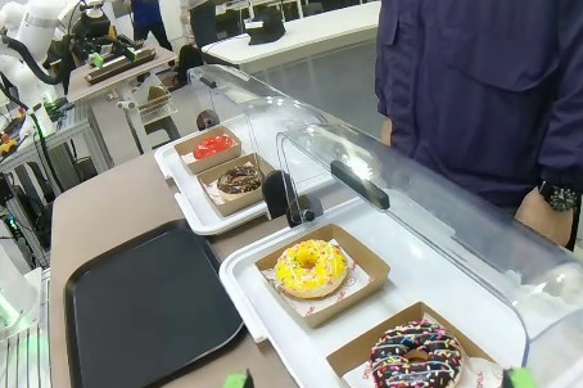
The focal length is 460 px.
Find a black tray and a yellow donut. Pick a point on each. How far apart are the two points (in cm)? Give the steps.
Black tray: pixel (149, 307), depth ~ 62.4 cm
Yellow donut: pixel (312, 269), depth ~ 58.5 cm
Difference across the image ~ 25.5 cm
Depth difference = 62.4 - 58.5 = 3.9 cm
Straight-line distance = sqrt(difference across the image**2 + depth difference**2) = sqrt(25.5**2 + 3.9**2) = 25.8 cm
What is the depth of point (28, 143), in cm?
164.6
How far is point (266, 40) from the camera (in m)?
1.943
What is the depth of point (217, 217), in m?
0.777
